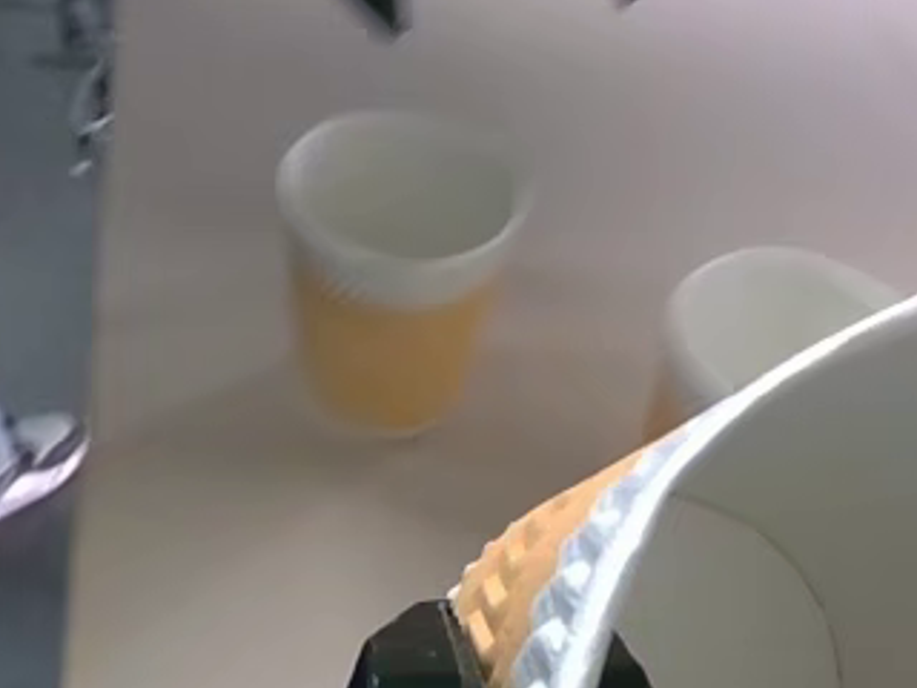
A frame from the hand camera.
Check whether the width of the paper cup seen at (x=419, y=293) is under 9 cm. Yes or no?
Yes
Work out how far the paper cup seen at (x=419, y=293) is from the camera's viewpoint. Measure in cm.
About 34.2 cm
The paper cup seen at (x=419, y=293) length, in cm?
About 10.2 cm
